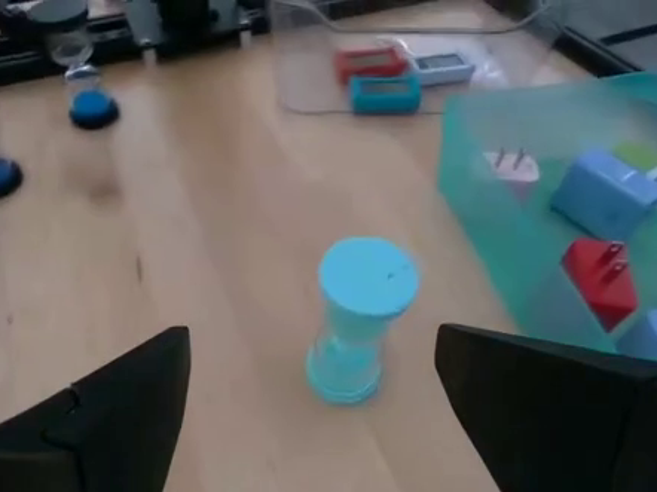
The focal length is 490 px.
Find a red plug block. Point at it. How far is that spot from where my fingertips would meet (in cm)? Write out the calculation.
Where the fingertips would meet: pixel (321, 348), depth ≈ 10.9 cm
Red plug block: pixel (595, 265), depth ≈ 26.6 cm
Forward = object depth - fingertip depth = 26.6 - 10.9 = 15.7 cm
Right of the fingertips ≈ 16.7 cm
Down from the fingertips ≈ -1.9 cm
Distance = √(forward² + right² + down²) = √(15.7² + 16.7² + (-1.9)²) = 23.0 cm
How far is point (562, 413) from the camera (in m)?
0.068
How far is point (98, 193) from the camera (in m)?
0.390
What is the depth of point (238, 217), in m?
0.372
